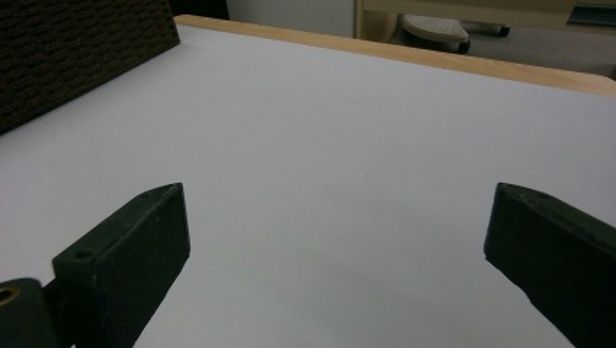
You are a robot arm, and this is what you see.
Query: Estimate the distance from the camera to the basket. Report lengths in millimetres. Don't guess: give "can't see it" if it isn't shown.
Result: 397 mm
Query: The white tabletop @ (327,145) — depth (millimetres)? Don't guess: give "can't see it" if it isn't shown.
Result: 309 mm
